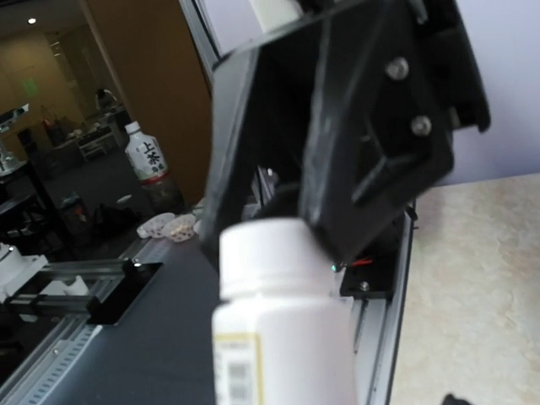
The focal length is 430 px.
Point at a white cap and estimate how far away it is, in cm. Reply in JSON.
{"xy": [274, 255], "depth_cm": 9.2}
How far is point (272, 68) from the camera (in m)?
0.151
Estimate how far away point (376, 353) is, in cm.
44.2
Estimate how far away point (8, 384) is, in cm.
58.9
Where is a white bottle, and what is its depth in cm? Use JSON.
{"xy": [283, 345], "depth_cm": 8.4}
